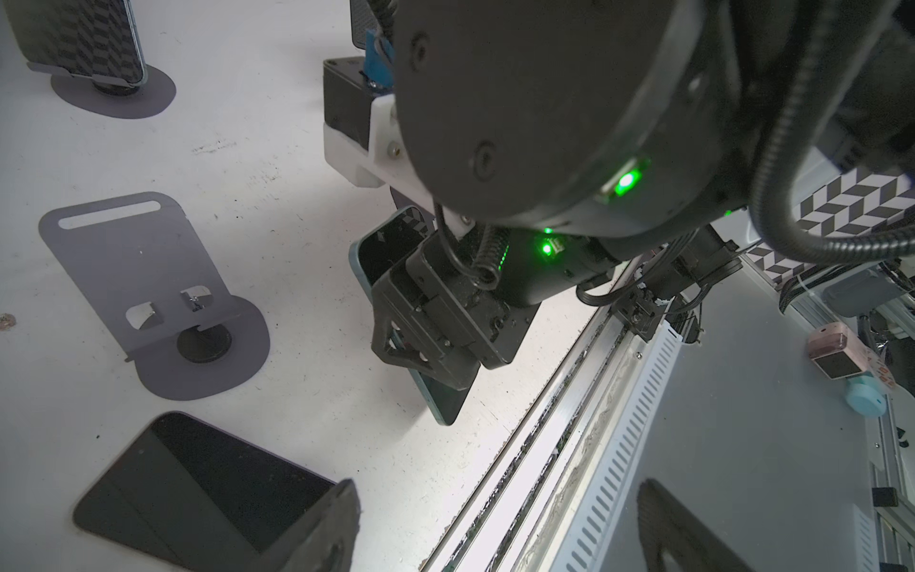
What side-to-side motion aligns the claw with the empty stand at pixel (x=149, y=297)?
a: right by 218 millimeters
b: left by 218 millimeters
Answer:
b: left by 218 millimeters
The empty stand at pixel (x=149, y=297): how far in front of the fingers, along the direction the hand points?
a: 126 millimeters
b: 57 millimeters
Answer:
a: 126 millimeters
